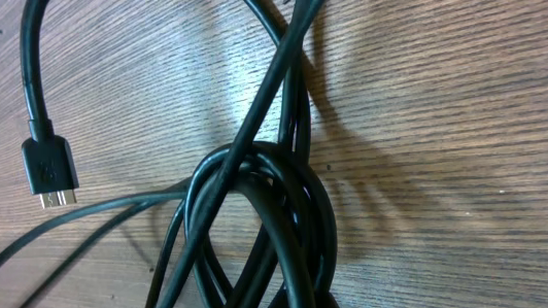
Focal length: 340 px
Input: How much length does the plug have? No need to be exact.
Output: 0.03 m
